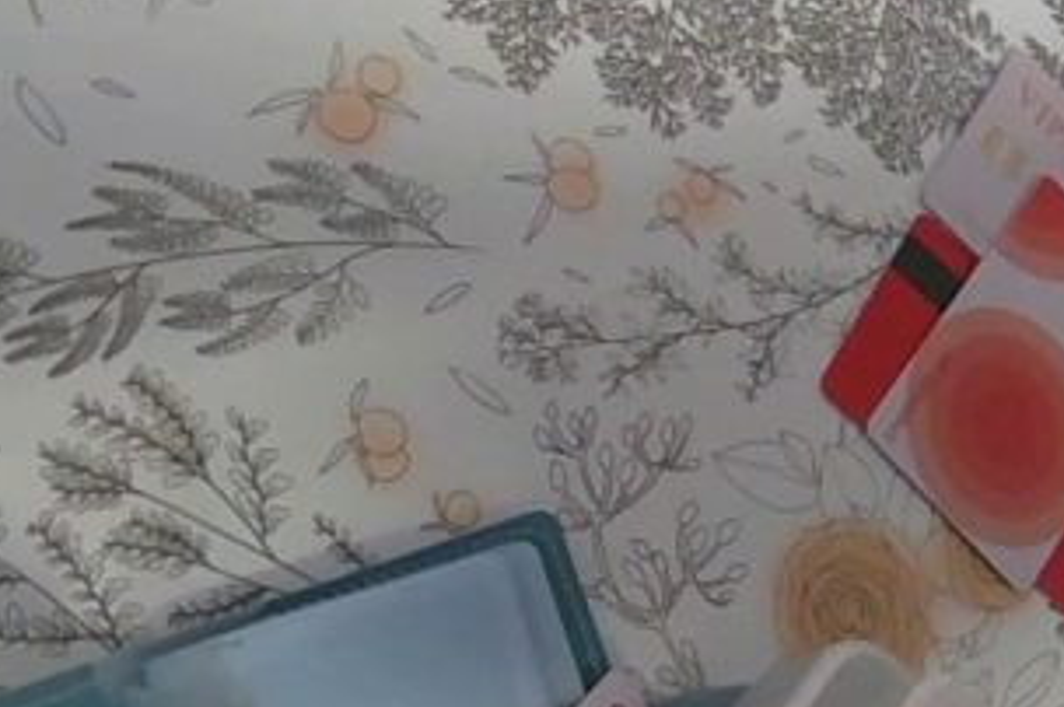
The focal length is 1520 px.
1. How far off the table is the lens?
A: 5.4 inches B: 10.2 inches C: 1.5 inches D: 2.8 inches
B: 10.2 inches
